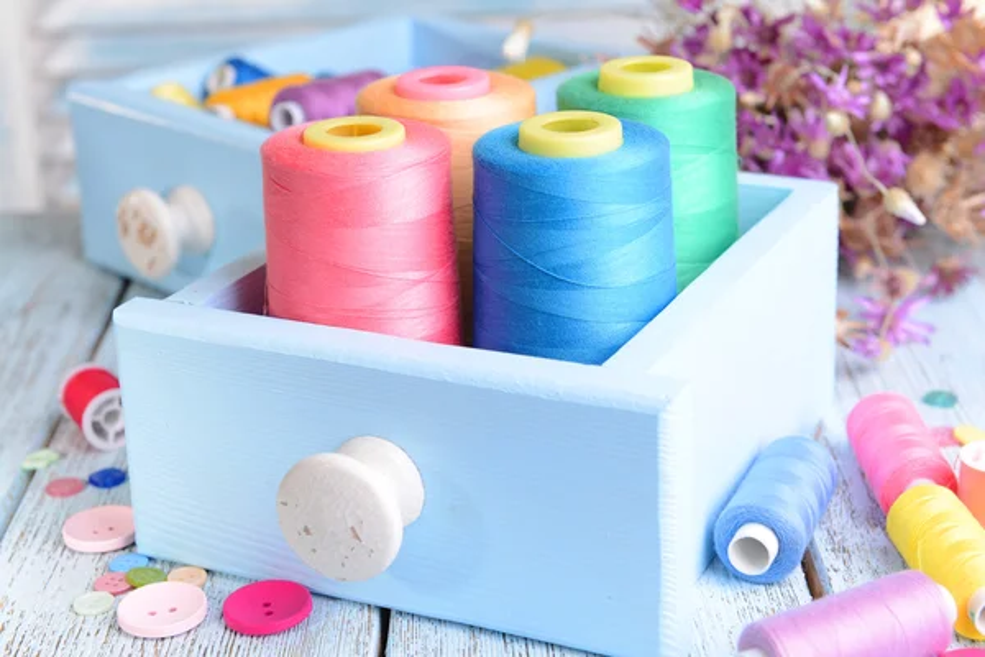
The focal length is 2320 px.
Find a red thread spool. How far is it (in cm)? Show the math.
Position in the image: (361, 227)
Endpoints: (317, 122), (412, 339)
Size in pixels = √((412 - 317)² + (339 - 122)²) = 237 px
Actual size ≈ 7.7 cm
Depth = focal length × actual size / size in pixels = 2320 × 7.7 / 237 = 75.4 cm
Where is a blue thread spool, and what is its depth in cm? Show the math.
Position in the image: (572, 234)
Endpoints: (555, 358), (588, 112)
Size in pixels = √((588 - 555)² + (358 - 112)²) = 248 px
Actual size ≈ 8.0 cm
Depth = focal length × actual size / size in pixels = 2320 × 8.0 / 248 = 74.8 cm
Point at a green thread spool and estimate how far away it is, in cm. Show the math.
Position in the image: (690, 143)
Endpoints: (632, 58), (731, 243)
Size in pixels = √((731 - 632)² + (243 - 58)²) = 210 px
Actual size ≈ 7.4 cm
Depth = focal length × actual size / size in pixels = 2320 × 7.4 / 210 = 81.8 cm
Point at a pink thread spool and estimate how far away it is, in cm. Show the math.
Position in the image: (895, 447)
Endpoints: (862, 399), (952, 490)
Size in pixels = √((952 - 862)² + (490 - 399)²) = 128 px
Actual size ≈ 4.5 cm
Depth = focal length × actual size / size in pixels = 2320 × 4.5 / 128 = 81.6 cm
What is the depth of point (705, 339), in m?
0.75
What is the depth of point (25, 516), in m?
0.82
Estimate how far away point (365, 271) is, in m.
0.76
